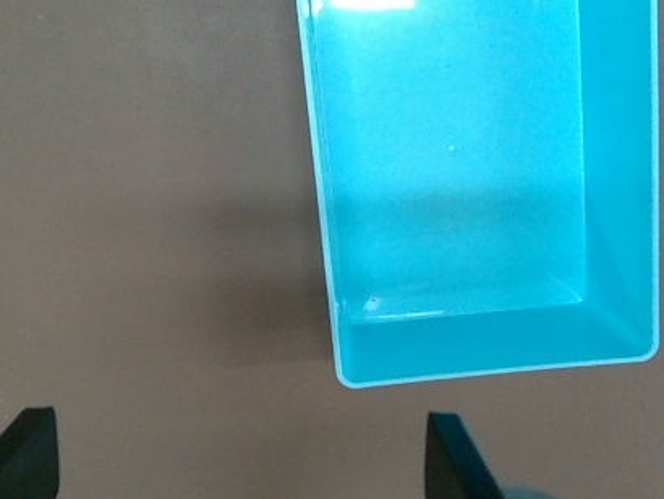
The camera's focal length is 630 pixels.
Find the real distance, not the image one, between the surface at [467, 352] and the blue box at pixel [617, 133].
Answer: Close to 20.5 centimeters.
How far is the surface at [384, 368] from me, looking through this camera?
Answer: Roughly 49.8 centimeters from the viewpoint.
Where along the depth axis is the blue box at pixel [617, 133], counting from the camera?
Answer: It's 48.9 centimeters away.
How far is the surface at [394, 85] away from the surface at [135, 478]?
Answer: Straight line: 44.0 centimeters.
Distance of the surface at [467, 352] from camera < 36 centimeters? Yes or no?
Answer: no
